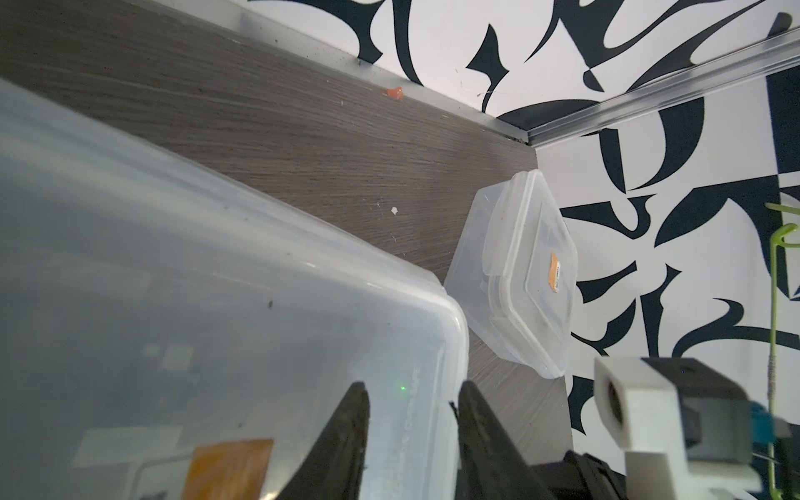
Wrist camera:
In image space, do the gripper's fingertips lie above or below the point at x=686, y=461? Above
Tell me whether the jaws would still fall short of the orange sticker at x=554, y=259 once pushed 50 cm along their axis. No
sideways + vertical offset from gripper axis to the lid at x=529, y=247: 12.4 cm right and 4.5 cm down
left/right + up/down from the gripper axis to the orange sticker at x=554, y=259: 17.0 cm right and 7.6 cm down
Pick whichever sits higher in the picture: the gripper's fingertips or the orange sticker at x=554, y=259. The orange sticker at x=554, y=259
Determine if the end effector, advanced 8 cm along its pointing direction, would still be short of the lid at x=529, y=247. Yes
